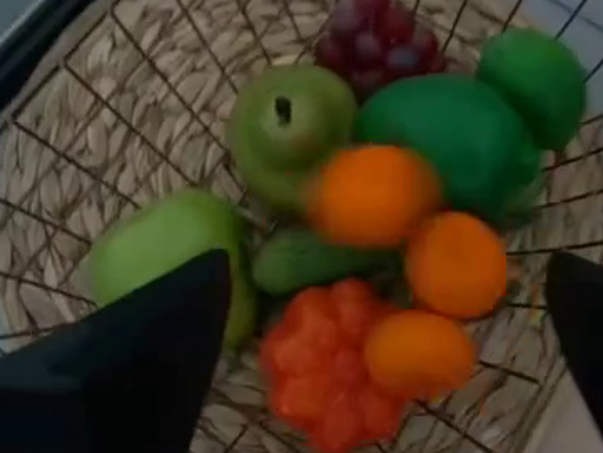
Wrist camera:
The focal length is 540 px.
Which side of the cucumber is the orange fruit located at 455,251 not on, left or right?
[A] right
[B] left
[B]

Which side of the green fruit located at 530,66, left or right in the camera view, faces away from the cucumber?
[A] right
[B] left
[A]

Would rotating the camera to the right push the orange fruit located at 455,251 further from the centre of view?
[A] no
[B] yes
[A]

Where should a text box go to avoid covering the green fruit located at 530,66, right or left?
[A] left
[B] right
[A]

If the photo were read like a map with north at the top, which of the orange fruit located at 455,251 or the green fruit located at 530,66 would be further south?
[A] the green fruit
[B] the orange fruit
[B]

